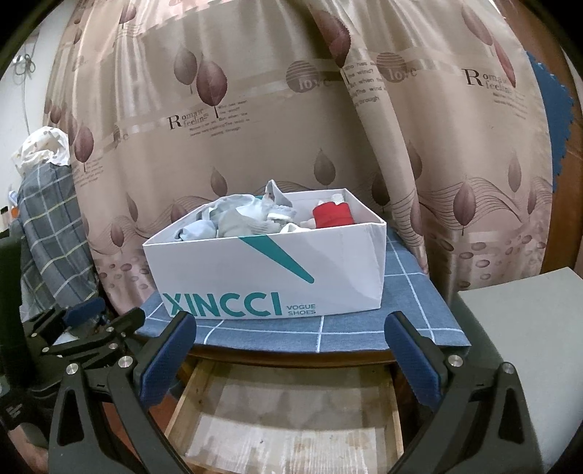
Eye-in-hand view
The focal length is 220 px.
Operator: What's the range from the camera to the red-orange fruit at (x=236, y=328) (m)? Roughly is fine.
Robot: I can't answer that: there isn't a red-orange fruit in the photo.
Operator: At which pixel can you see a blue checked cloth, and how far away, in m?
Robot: (x=418, y=321), 0.22 meters
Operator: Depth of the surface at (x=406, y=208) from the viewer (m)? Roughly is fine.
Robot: 0.35 meters
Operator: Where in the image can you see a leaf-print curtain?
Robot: (x=255, y=109)
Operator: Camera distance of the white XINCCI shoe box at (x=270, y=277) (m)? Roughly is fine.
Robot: 0.24 meters
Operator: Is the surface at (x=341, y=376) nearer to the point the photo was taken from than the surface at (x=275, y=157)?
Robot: yes
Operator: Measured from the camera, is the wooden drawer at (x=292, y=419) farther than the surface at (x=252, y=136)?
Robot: no
